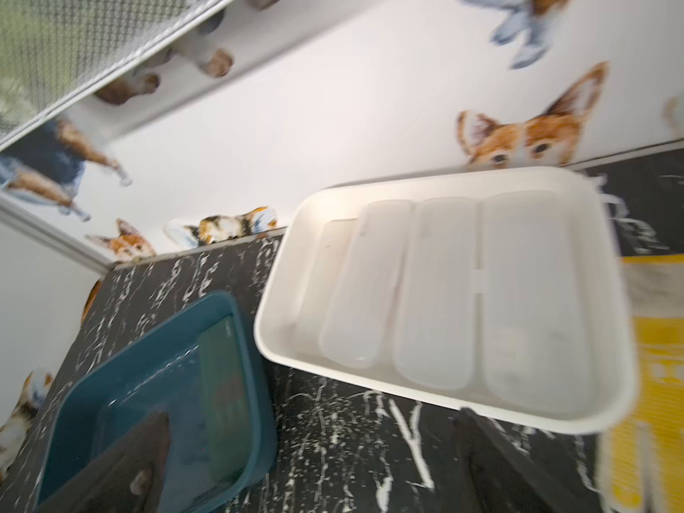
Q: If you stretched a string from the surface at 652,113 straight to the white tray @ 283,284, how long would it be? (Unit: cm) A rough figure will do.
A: 48 centimetres.
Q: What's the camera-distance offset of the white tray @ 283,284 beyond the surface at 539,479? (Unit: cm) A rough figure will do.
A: 33 centimetres.
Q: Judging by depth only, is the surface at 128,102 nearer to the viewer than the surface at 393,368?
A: No.
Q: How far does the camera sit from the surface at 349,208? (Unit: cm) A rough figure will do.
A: 44 centimetres.
